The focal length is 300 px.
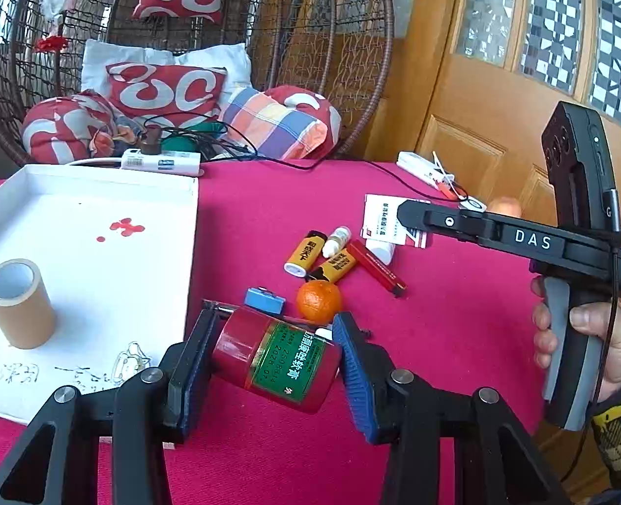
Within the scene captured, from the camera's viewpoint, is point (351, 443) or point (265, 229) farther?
point (265, 229)

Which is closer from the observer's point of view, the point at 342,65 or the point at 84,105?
the point at 84,105

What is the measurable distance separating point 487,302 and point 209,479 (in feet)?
1.255

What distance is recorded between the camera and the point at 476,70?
0.594m

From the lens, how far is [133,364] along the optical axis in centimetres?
16.1

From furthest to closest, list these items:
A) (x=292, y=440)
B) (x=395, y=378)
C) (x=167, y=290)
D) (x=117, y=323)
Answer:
(x=167, y=290) → (x=117, y=323) → (x=292, y=440) → (x=395, y=378)

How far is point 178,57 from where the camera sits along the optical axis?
2.671 feet

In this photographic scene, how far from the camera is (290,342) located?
3.87 inches

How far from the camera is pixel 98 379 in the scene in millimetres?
153

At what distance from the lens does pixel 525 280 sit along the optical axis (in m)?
0.453

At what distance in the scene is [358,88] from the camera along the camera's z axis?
72.8 centimetres

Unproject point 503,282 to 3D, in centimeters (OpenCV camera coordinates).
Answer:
(31.7, 5.0, 42.1)

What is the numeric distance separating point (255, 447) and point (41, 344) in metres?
0.170

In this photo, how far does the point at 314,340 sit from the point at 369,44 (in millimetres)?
853

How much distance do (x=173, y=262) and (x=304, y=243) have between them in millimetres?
143

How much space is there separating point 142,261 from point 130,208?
0.104m

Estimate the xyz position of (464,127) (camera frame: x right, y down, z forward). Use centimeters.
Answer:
(41.1, -31.9, 67.1)

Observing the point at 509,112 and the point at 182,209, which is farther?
the point at 509,112

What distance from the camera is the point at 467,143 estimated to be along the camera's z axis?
0.674 metres

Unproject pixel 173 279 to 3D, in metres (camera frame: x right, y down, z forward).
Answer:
(-0.123, 0.025, 0.252)

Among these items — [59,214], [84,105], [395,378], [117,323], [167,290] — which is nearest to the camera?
[395,378]

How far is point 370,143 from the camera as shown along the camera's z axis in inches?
35.10

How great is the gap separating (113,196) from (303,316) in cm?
27.9
